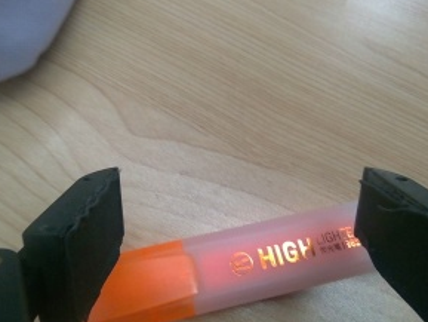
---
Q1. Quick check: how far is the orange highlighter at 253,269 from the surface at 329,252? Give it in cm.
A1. 2.6 centimetres.

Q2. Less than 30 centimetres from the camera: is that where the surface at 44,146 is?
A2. Yes.

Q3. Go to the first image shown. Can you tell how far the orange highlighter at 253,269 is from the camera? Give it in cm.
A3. 10.3 centimetres.

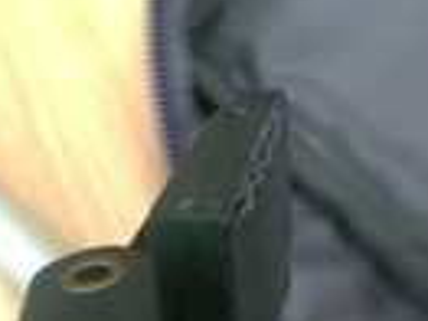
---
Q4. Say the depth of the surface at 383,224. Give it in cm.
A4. 14.6 centimetres.

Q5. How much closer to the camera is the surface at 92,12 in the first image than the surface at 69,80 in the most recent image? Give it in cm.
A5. 2.9 centimetres.

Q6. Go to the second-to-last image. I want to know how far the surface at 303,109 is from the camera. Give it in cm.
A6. 14.7 centimetres.

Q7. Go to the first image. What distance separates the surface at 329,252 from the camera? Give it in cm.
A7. 10.6 centimetres.

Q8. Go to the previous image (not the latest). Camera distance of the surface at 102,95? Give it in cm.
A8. 14.1 centimetres.

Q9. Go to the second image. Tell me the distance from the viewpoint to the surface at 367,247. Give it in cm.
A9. 14.6 centimetres.

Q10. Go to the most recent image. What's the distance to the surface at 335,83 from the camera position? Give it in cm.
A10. 16.2 centimetres.

